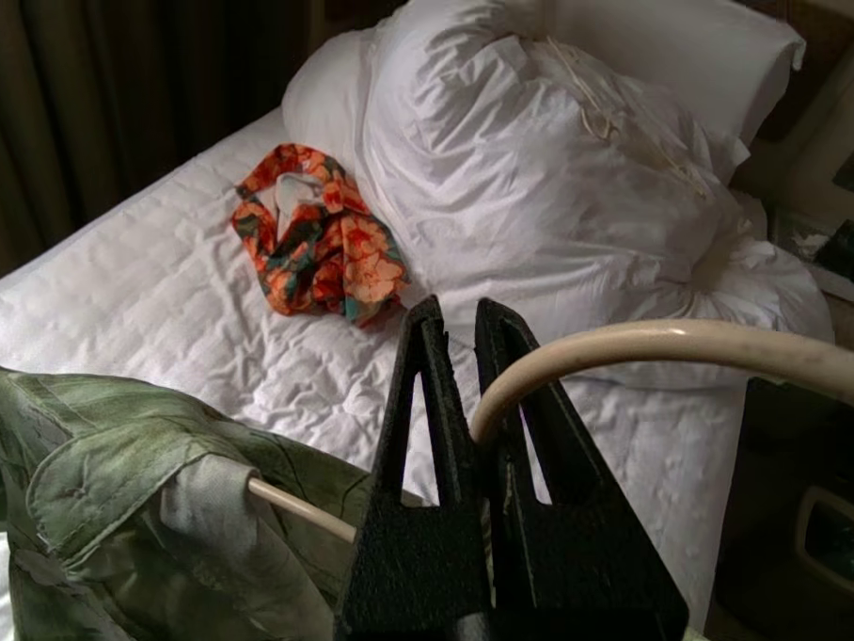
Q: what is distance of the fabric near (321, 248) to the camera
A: ~100.4 centimetres
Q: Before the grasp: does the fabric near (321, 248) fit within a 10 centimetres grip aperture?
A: no
